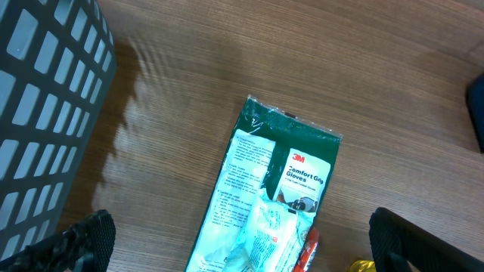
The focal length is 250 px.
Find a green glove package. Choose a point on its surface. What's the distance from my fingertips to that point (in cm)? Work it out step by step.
Where the fingertips would meet: pixel (240, 223), depth ≈ 9.5 cm
Green glove package: pixel (281, 152), depth ≈ 30.3 cm
Forward = object depth - fingertip depth = 30.3 - 9.5 = 20.8 cm
Right of the fingertips ≈ 4.9 cm
Down from the fingertips ≈ -1.4 cm
Distance = √(forward² + right² + down²) = √(20.8² + 4.9² + (-1.4)²) = 21.4 cm
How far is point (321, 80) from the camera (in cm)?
34.0
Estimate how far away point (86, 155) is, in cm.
28.8
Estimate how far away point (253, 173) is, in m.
0.295
